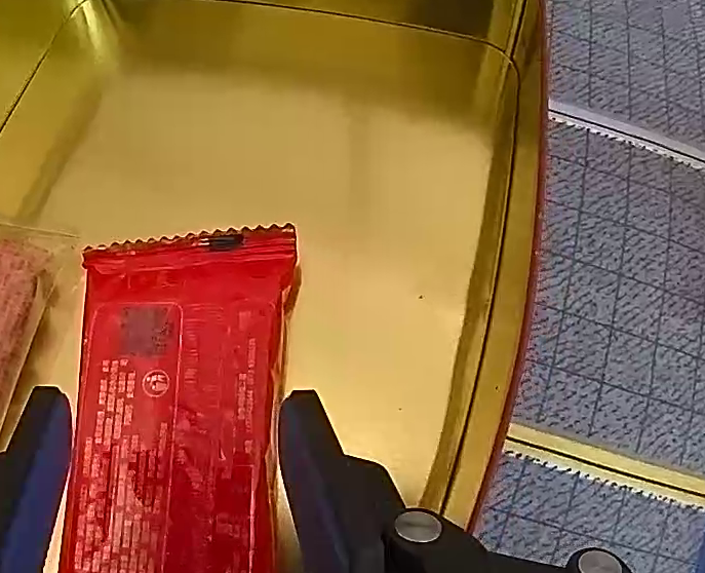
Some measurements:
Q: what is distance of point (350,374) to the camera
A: 170 millimeters
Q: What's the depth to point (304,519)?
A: 96 millimeters
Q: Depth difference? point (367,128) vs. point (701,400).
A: 32 millimeters
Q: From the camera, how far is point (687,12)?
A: 228 millimeters
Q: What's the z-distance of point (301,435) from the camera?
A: 104 millimeters
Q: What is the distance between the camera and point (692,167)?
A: 198 millimeters
